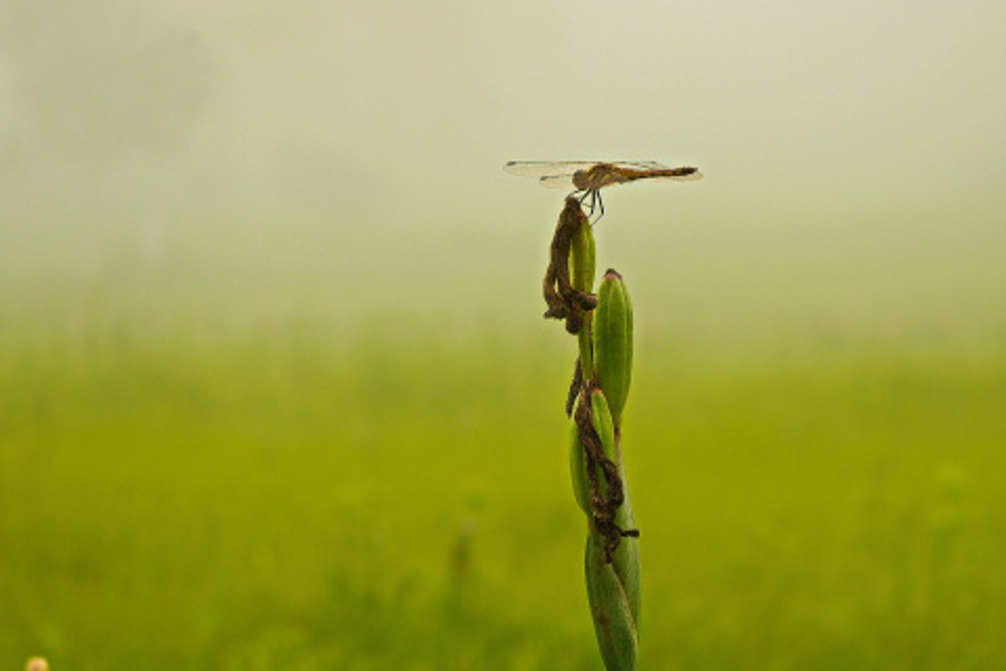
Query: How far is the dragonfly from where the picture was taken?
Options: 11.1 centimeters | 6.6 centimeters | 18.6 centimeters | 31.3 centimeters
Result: 31.3 centimeters
